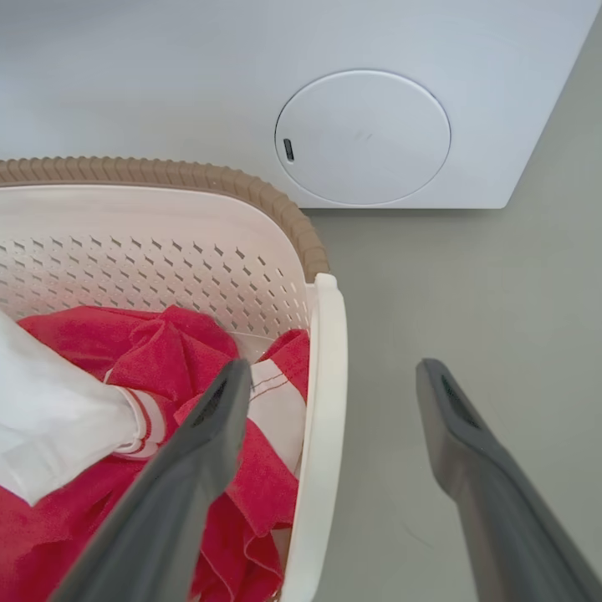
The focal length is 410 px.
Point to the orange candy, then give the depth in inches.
Orange candy not visible
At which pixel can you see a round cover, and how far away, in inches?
(364,138), 8.5 in
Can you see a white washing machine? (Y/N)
Y
